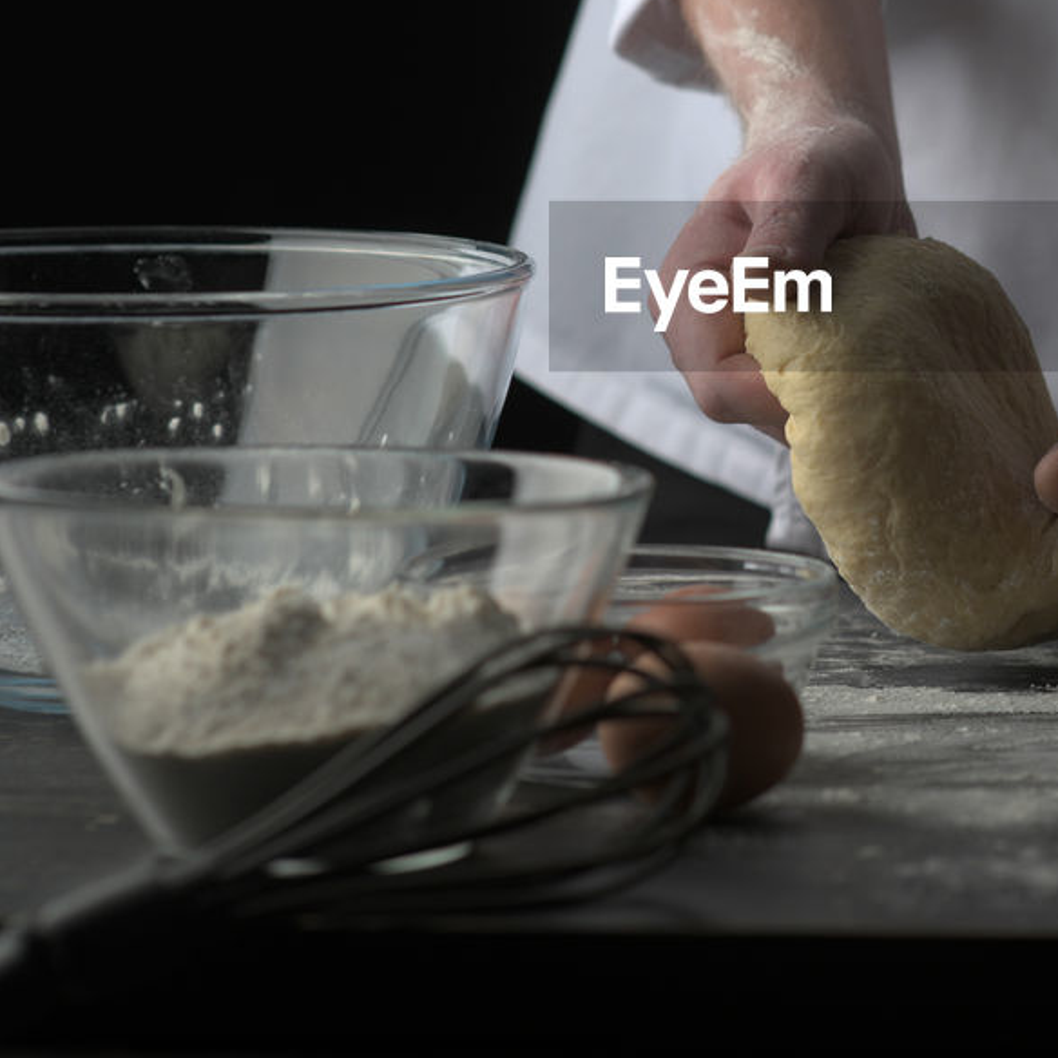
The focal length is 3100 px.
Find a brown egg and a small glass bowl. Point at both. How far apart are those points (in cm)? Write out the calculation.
Brown egg: at (745, 712), depth: about 78.5 cm
Small glass bowl: at (292, 596), depth: about 76.1 cm
Offset in the image plane: about 11.4 cm
Depth offset = 78.5 - 76.1 = 2.4 cm
Distance = sqrt(offset in the image plane^2 + depth offset^2) = sqrt(11.4^2 + 2.4^2) = 11.6 cm
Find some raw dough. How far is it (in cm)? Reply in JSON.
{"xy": [935, 452], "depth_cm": 94.3}
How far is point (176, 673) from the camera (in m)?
0.737
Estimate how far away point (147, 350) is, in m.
0.895
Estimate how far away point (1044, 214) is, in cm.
132.8
